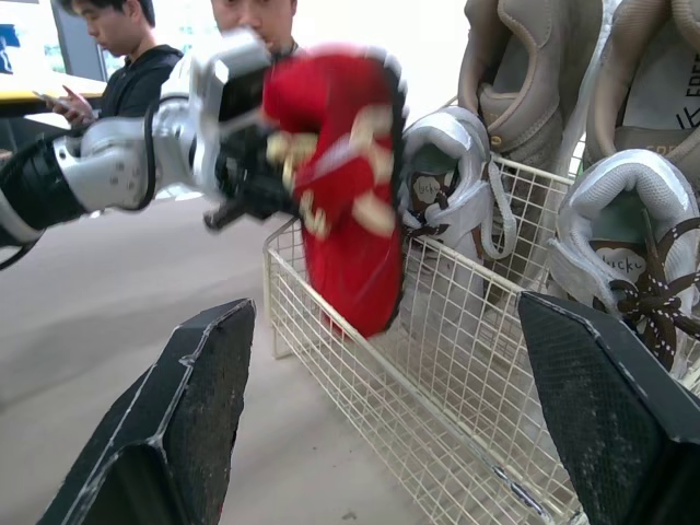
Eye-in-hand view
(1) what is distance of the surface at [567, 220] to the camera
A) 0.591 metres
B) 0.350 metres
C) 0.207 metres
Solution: C
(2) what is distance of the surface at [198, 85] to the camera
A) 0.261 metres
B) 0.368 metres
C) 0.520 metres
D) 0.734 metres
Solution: A
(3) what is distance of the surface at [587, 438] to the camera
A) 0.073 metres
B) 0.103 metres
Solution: A
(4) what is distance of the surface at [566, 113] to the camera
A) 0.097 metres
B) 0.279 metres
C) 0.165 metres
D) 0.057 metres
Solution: B
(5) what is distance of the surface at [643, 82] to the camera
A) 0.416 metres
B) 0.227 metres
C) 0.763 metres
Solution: B
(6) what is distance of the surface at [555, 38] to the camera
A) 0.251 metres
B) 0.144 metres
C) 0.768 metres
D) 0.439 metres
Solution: A
